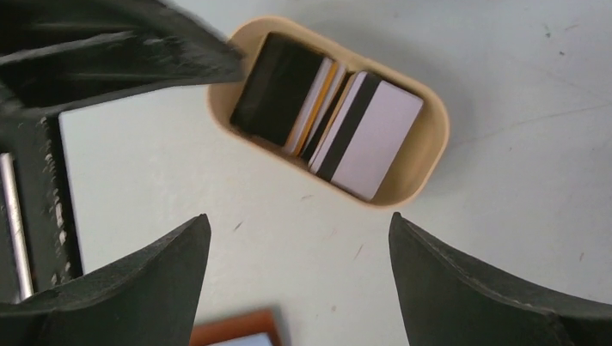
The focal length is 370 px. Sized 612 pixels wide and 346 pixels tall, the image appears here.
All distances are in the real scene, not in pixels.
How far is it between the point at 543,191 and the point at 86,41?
0.33m

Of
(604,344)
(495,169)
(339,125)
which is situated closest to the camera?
(604,344)

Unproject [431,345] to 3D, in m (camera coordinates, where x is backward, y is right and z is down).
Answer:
(-0.101, 0.035, 0.048)

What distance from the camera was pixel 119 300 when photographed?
74 millimetres

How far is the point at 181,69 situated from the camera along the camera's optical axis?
0.13 m

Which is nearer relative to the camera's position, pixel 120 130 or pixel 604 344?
pixel 604 344

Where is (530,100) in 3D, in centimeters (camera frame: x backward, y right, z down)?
(-30.7, 18.6, -6.0)

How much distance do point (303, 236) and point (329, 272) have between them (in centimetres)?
4.0

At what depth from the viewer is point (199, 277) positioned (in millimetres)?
134

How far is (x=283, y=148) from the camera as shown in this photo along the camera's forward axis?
321 mm

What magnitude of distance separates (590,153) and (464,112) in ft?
0.35

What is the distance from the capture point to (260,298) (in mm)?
345

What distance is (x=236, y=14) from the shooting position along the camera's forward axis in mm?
338

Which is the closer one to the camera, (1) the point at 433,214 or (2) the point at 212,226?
(1) the point at 433,214

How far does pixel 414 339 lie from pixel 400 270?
25mm

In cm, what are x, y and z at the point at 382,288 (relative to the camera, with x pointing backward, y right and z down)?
(-32.9, 6.9, 10.3)

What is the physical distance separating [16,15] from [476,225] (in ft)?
1.06

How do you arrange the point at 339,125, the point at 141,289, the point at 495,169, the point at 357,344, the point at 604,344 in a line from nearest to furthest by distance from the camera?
the point at 604,344, the point at 141,289, the point at 339,125, the point at 495,169, the point at 357,344

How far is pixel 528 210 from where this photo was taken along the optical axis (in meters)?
0.31

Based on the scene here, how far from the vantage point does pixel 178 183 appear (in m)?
0.35

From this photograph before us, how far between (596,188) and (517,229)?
0.227 feet

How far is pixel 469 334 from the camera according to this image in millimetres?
79

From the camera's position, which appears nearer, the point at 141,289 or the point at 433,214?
the point at 141,289
